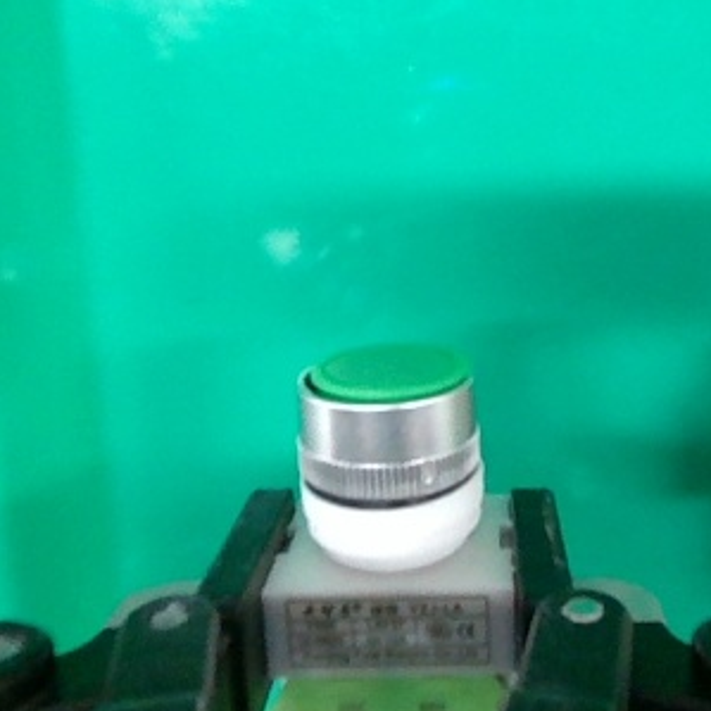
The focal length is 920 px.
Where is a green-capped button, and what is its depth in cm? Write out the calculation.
Pixel: (376, 372)
Endpoints: (310, 374), (469, 374)
Apparent span = 469 − 310 = 159 px
Actual span ≈ 2.5 cm
Distance = focal length × actual span ÷ apparent span = 920 × 2.5 ÷ 159 = 14.5 cm
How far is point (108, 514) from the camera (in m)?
0.210
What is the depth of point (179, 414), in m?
0.207
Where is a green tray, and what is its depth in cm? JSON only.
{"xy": [588, 22], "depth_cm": 19.0}
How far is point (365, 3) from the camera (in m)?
0.189
